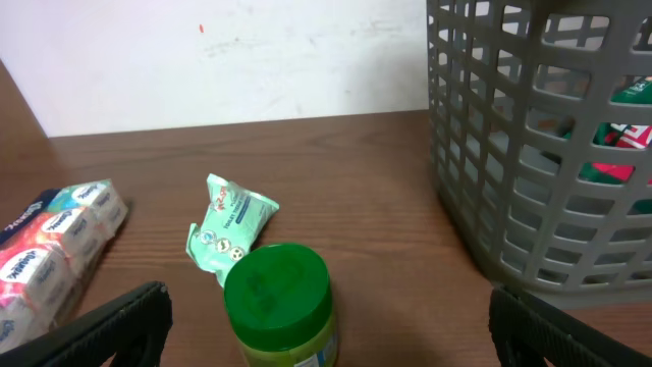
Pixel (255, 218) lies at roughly 34.6 centimetres from the camera.
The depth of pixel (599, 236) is 19.8 centimetres.
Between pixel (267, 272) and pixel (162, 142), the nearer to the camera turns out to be pixel (267, 272).
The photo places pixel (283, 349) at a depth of 18.7 centimetres.
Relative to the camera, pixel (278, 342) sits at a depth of 18.5 centimetres.
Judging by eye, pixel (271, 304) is 19.4 centimetres from the camera.
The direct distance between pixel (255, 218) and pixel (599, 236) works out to 28.2 centimetres.
